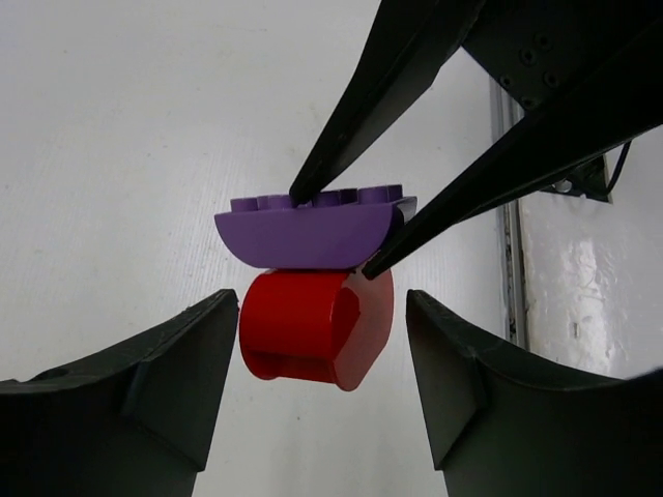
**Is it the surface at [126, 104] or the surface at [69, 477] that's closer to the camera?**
The surface at [69, 477].

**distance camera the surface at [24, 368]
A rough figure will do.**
Roughly 359 millimeters.

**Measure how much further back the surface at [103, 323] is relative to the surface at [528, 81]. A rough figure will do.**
Roughly 260 millimeters.

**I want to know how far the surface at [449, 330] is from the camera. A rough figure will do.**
Roughly 100 millimeters.

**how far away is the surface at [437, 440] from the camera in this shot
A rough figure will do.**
Roughly 107 millimeters.

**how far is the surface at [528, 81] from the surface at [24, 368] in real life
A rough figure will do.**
Roughly 440 millimeters.

